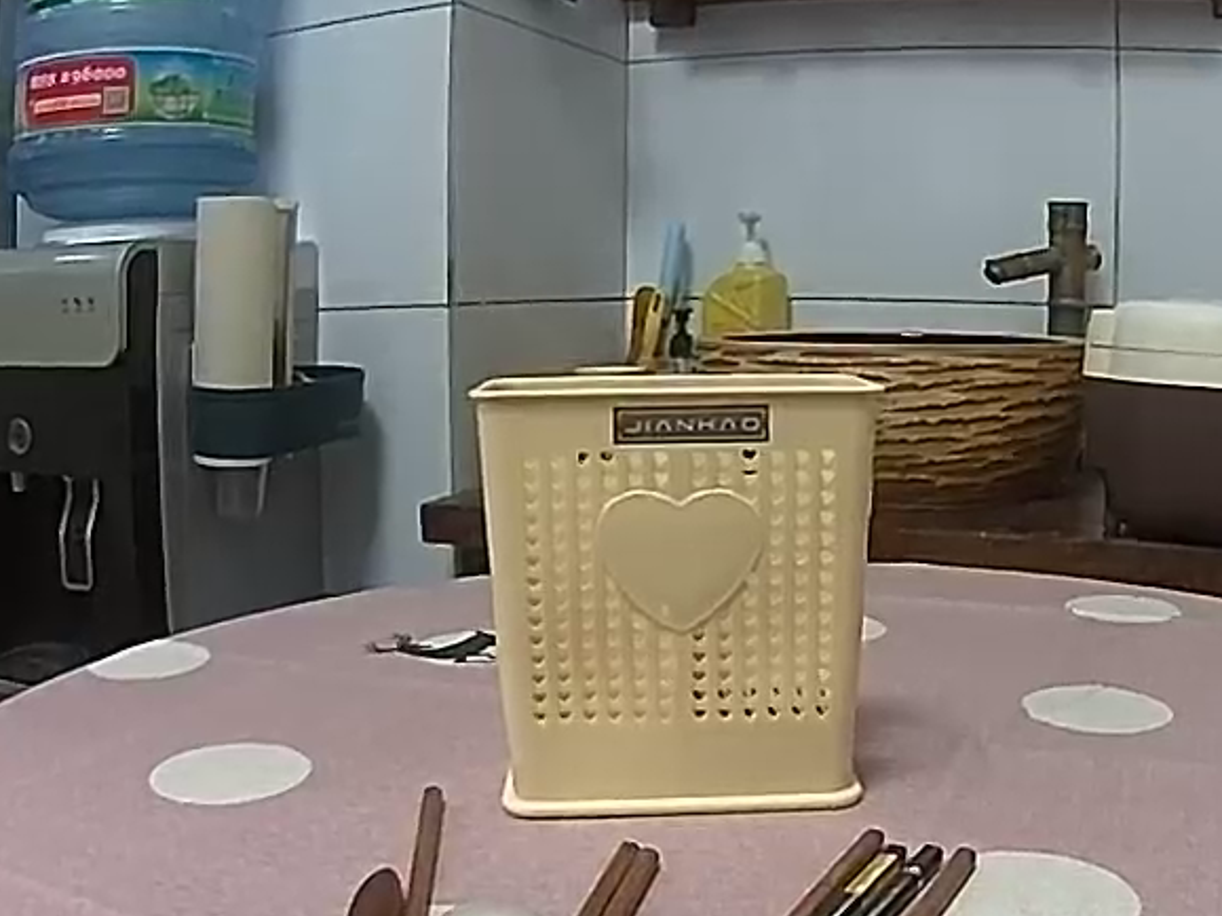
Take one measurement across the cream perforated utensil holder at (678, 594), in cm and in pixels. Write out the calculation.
Actual size ~ 13.0 cm
Edge pixels: (495, 595), (865, 589)
Size in pixels = sqrt((865 - 495)**2 + (595 - 589)**2) = 370 px
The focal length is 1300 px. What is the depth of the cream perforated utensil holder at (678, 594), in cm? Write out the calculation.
Distance = focal length * actual size / size in pixels = 1300 * 13.0 / 370 = 45.7 cm
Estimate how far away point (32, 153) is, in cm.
101.5
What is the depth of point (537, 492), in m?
0.44
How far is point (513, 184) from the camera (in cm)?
128.9
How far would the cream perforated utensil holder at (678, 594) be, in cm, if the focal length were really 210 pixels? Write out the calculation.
Distance = focal length * actual size / size in pixels = 210 * 13.0 / 370 = 7.4 cm
